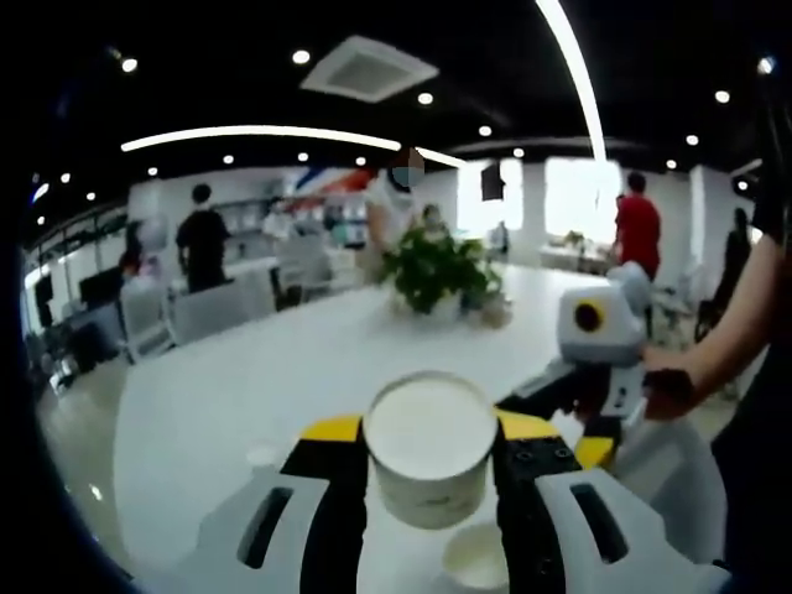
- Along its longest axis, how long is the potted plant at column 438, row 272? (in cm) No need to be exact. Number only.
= 40
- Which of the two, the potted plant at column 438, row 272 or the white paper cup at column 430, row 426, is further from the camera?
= potted plant
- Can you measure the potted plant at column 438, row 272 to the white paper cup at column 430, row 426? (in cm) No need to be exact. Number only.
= 69
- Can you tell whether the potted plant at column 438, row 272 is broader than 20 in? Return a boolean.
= false
